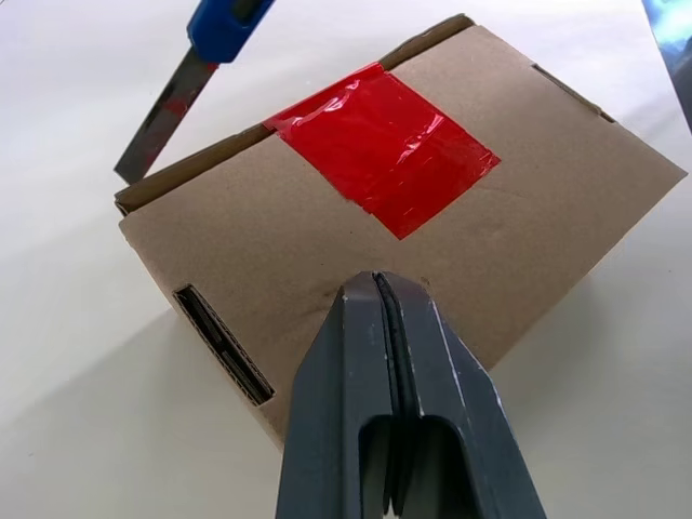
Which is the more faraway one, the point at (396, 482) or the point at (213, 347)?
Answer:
The point at (213, 347)
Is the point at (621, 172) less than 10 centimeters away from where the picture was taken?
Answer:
No
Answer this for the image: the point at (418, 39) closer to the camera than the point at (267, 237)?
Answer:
No
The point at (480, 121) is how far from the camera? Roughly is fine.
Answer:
Around 14 centimeters
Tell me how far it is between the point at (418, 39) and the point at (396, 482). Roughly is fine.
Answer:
Around 16 centimeters
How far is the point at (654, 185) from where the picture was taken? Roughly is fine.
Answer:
Around 14 centimeters
